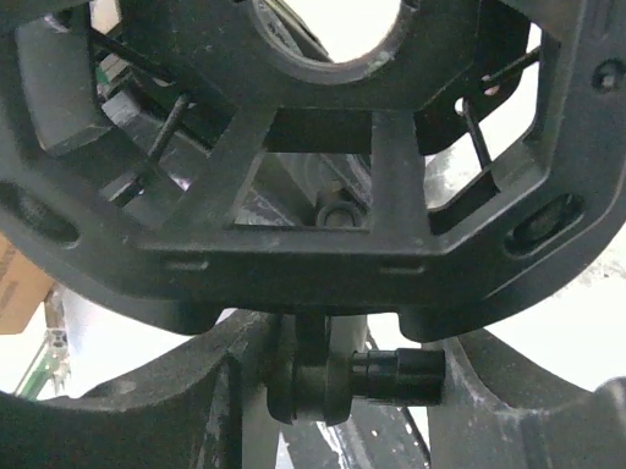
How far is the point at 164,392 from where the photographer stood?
74 millimetres

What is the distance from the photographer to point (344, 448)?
0.381 metres

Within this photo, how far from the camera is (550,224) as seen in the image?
2.85 inches

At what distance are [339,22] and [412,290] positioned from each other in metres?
0.436

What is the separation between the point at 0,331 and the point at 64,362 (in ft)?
0.748

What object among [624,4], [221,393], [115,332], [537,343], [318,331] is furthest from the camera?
[115,332]

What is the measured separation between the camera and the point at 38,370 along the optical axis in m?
0.858

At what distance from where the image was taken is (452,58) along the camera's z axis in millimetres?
103

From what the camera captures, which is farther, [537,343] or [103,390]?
[537,343]

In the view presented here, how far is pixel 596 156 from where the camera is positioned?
0.209 feet

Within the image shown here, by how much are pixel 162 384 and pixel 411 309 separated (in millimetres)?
38

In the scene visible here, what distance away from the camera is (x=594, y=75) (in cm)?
5.9

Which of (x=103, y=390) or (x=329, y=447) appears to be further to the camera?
(x=329, y=447)

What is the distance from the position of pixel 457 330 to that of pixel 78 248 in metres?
0.058

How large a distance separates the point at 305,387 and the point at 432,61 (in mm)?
70

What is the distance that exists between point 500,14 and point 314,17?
1.417ft

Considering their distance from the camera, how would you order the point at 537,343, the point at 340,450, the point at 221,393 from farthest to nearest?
the point at 340,450
the point at 537,343
the point at 221,393

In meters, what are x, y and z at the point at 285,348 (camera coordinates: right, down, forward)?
(-0.005, 0.024, 0.112)

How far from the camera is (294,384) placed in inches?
4.27

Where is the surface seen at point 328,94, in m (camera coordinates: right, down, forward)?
(0.004, -0.030, 0.114)

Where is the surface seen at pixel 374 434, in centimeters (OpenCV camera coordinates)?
(4.3, 13.7, 36.4)

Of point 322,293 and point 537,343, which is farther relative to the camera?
point 537,343

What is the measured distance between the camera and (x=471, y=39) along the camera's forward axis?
101 millimetres
